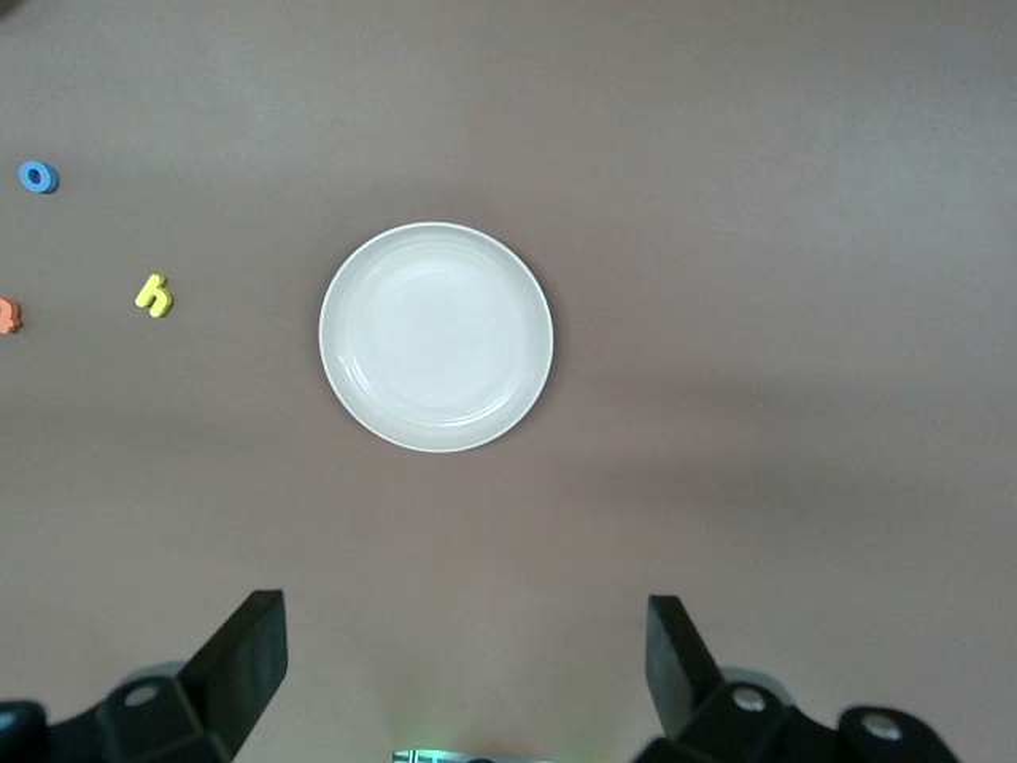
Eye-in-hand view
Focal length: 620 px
[request] 40 centimeters: is the plate wider than that?
[reply] no
[request] How far back from the lens is the plate? (Unit: centimetres) Answer in a sentence.
[reply] Judging by eye, the plate is 54.2 centimeters from the camera.
